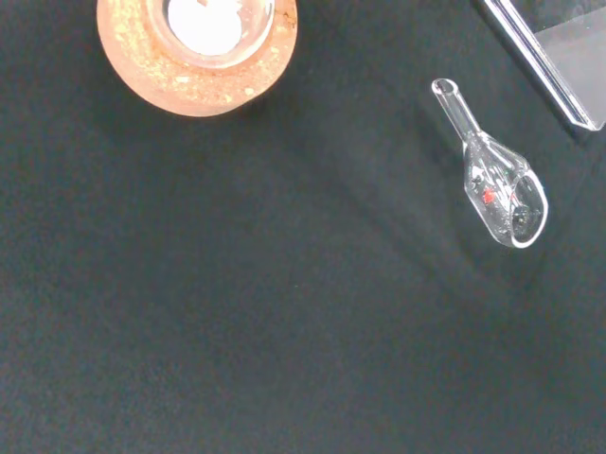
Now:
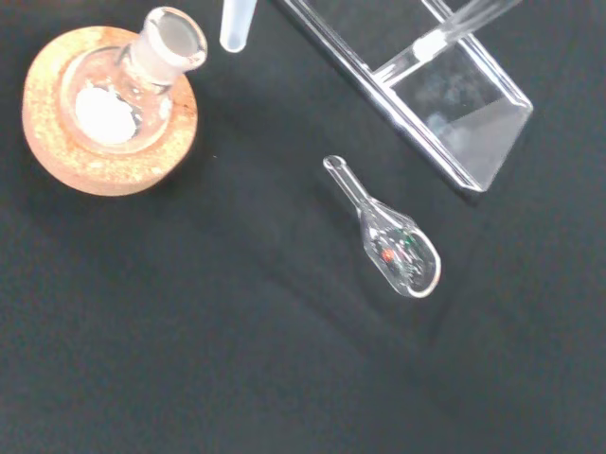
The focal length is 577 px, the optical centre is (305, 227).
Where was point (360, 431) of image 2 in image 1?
[441, 385]
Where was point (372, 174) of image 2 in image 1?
[479, 103]
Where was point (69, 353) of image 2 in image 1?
[147, 289]
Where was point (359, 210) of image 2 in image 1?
[465, 144]
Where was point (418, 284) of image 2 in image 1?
[520, 232]
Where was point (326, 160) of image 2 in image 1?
[435, 83]
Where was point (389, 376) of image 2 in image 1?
[476, 330]
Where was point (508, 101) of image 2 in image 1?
out of view
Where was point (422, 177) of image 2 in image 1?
[533, 109]
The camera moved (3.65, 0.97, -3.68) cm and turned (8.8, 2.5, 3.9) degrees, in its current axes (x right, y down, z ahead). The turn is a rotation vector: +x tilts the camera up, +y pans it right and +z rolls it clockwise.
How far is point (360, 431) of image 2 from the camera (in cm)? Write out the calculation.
In image 1: (441, 385)
Lens distortion: small
Corrected for the turn = (441, 385) rotated by (-8.8, -2.5, -3.9) degrees = (435, 474)
Shift in x = 435 − 360 = 75 px
Pixels from centre = 435 − 305 = 130 px
Depth = (focal length × move right − pixels from centre × move ahead) / shift = (577 × 3.65 − 130 × (-3.68)) / 75 = (2106.05 − (-478.4)) / 75 = 2584.45 / 75 = 34.5 cm
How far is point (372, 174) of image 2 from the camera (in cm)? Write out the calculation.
In image 1: (479, 103)
Lens distortion: small
Corrected for the turn = (479, 103) rotated by (-8.8, -2.5, -3.9) degrees = (443, 184)
Shift in x = 443 − 372 = 71 px
Pixels from centre = 443 − 305 = 138 px
Depth = (focal length × move right − pixels from centre × move ahead) / shift = (577 × 3.65 − 138 × (-3.68)) / 71 = (2106.05 − (-507.84)) / 71 = 2613.89 / 71 = 36.8 cm
